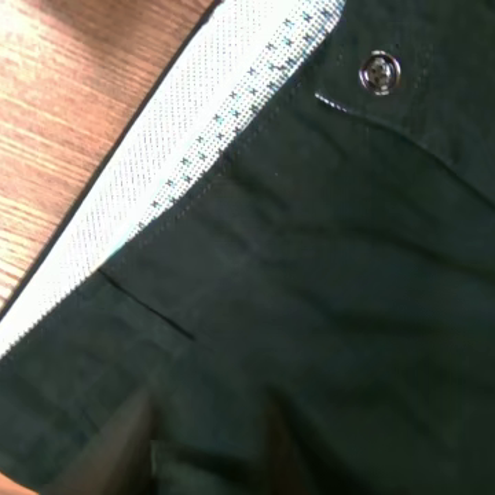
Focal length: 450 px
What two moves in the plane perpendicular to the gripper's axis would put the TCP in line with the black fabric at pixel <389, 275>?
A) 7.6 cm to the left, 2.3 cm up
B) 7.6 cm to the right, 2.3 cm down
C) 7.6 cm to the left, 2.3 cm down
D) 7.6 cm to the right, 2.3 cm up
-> B
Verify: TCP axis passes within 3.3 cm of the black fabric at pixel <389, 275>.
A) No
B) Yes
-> A
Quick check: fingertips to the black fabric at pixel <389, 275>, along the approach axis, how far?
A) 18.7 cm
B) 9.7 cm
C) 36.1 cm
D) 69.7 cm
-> B
